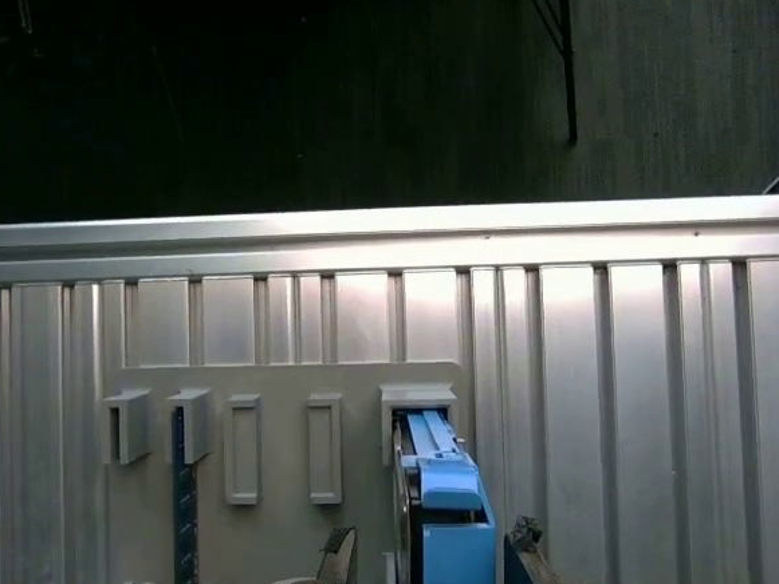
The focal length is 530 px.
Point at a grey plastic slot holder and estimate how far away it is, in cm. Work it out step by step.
Location: (125, 445)
Edges: (103, 426), (148, 426)
Span in pixels = 148 - 103 = 45 px
Real span ≈ 2.3 cm
Distance = focal length * real span / span in pixels = 530 * 2.3 / 45 = 27.1 cm
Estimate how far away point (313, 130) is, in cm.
113.5
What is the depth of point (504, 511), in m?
0.306
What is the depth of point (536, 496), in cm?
30.5
